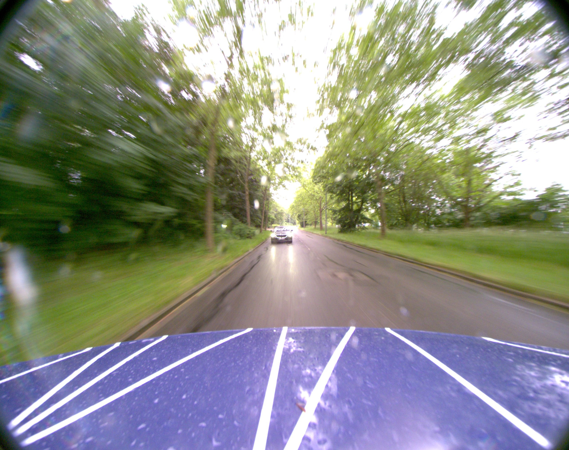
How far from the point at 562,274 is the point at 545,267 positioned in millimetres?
981

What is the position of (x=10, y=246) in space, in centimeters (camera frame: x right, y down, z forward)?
(-578, 40, 420)

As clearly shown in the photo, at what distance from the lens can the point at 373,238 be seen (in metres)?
18.1

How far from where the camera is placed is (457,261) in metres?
7.35

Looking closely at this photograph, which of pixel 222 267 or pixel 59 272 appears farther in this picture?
pixel 222 267

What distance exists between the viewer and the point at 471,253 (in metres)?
8.70

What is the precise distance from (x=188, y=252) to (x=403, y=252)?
34.5 ft

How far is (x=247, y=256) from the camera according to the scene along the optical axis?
10622 millimetres

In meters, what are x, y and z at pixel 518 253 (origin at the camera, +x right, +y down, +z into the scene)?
(8.25, 0.91, 7.07)

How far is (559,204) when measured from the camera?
17.1m

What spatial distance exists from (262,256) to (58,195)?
7938 mm

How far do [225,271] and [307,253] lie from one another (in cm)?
533

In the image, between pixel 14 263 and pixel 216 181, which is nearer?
pixel 14 263

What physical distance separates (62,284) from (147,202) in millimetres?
6882

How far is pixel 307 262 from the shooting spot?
29.0 ft

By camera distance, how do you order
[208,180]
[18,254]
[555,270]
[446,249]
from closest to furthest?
1. [18,254]
2. [555,270]
3. [208,180]
4. [446,249]

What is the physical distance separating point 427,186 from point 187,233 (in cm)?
3403

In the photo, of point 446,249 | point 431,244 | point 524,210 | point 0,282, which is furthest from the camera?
point 524,210

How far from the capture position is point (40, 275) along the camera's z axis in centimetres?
487

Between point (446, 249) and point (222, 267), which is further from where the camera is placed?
point (446, 249)

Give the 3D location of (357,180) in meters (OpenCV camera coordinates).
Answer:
(9.81, -6.41, 27.47)

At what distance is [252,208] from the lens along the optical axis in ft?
106

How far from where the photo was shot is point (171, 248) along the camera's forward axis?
10.8 m
